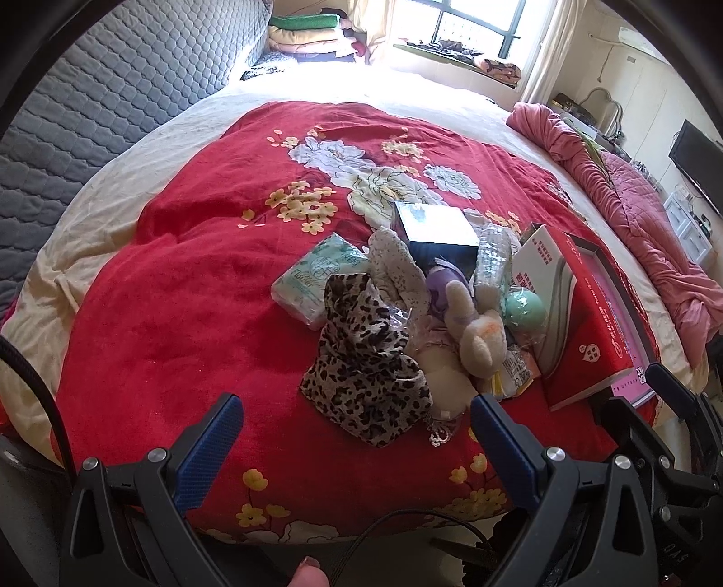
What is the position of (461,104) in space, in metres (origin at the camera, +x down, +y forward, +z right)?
(-0.947, 0.910, 0.457)

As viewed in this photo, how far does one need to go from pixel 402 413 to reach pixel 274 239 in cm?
20.8

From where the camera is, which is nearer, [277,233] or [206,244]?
[206,244]

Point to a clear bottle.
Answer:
[492,256]

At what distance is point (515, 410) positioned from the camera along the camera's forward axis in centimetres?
21.0

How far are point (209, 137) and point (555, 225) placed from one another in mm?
691

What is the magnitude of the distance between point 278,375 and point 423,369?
108 mm

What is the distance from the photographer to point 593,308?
0.184 meters

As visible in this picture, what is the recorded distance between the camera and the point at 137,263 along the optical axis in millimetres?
210

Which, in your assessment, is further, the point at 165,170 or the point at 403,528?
the point at 165,170

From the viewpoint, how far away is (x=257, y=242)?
0.854ft

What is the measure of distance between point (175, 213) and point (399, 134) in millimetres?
448

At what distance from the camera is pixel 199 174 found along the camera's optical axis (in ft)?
0.987

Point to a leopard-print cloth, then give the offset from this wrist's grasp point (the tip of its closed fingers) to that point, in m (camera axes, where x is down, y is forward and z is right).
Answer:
(366,370), offset (-0.003, 0.031, 0.005)

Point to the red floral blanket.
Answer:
(181, 317)

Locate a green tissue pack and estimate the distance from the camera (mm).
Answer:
[312, 279], 216 mm

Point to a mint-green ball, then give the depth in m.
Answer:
[525, 307], 0.212 m

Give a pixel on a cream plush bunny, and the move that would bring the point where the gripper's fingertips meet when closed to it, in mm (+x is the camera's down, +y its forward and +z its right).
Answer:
(473, 333), offset (-23, 40, 75)

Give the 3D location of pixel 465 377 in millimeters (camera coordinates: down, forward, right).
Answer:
(45, 191, 79)

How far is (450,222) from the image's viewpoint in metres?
0.245

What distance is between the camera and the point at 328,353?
0.593ft

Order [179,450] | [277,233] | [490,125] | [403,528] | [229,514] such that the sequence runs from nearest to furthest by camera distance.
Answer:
[179,450], [229,514], [403,528], [277,233], [490,125]

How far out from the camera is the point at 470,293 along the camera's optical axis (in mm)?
189
